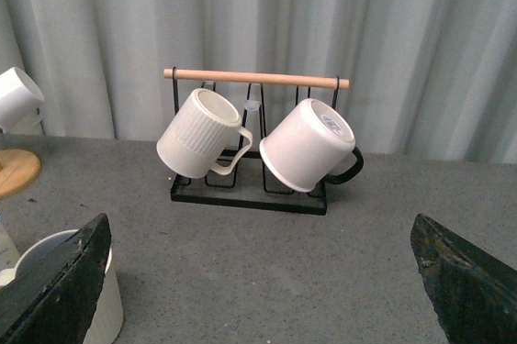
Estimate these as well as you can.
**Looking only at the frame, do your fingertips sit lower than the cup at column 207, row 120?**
yes

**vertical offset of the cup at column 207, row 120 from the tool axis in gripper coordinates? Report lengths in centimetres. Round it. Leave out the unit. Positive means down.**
13

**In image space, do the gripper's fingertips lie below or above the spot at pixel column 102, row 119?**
below

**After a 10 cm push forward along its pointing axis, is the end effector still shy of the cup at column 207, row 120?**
yes

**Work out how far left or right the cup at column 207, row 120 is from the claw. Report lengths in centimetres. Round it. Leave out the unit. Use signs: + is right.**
-3

